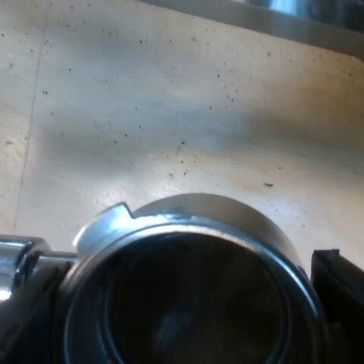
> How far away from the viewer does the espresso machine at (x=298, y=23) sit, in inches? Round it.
8
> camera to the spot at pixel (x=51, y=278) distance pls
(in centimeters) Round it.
10
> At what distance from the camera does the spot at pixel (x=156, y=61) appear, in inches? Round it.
10
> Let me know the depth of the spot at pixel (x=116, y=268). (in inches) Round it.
5
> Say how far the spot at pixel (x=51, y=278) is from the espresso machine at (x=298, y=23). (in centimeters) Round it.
16
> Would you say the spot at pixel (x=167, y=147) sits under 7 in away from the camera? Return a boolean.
false
